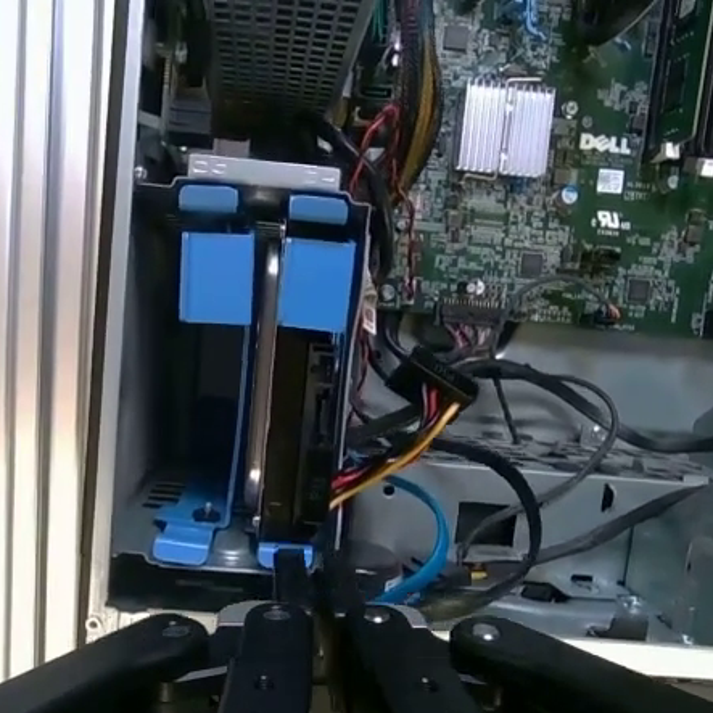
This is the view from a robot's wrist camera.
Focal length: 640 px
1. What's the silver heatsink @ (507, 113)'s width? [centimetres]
4.4
